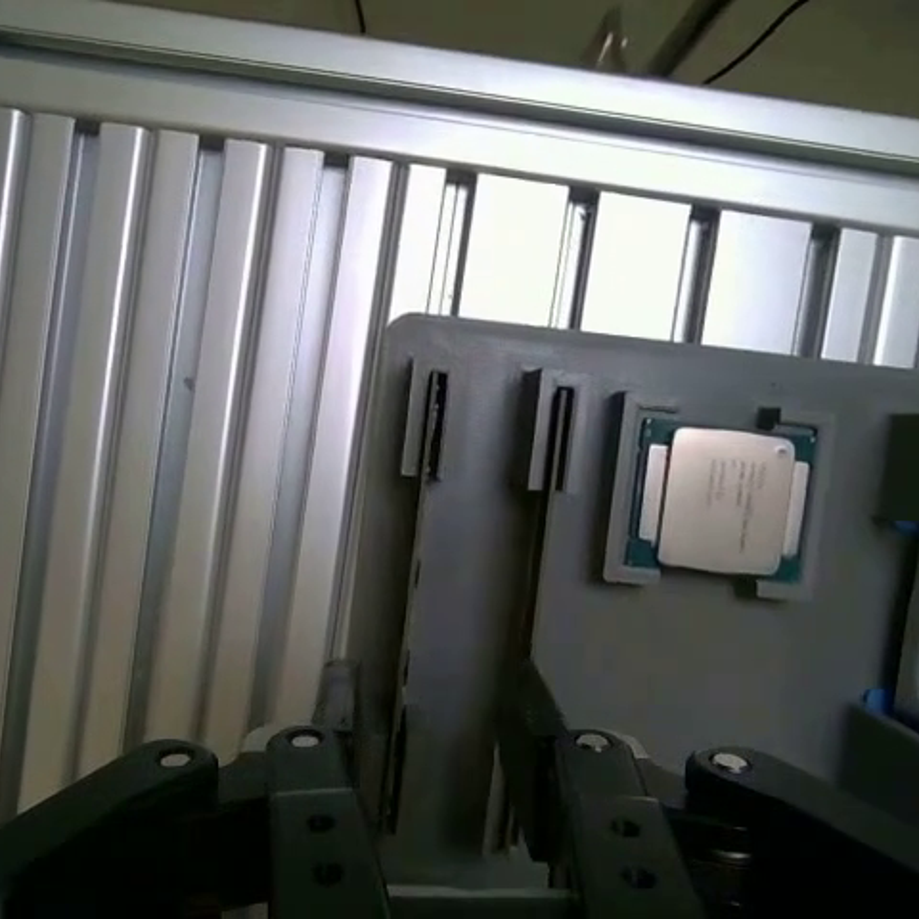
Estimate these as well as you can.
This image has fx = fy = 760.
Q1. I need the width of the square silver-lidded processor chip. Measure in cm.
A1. It measures about 3.7 cm.

